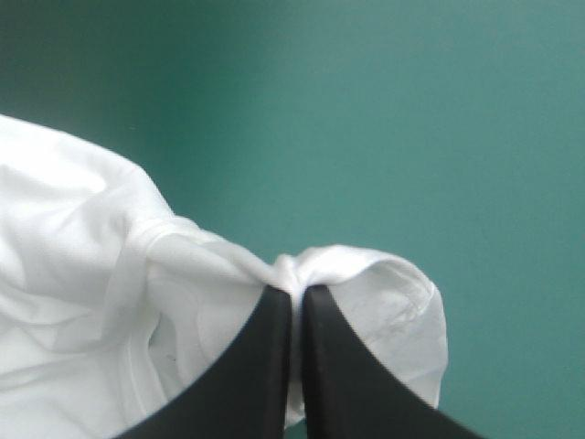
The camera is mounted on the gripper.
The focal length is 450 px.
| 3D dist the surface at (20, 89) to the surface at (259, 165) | 9.0 in. |
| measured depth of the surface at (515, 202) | 15.1 in. |
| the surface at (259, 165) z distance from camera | 15.5 in. |
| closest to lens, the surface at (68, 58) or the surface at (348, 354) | The surface at (348, 354). |
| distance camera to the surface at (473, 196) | 15.2 in. |
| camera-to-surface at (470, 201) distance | 15.1 in. |
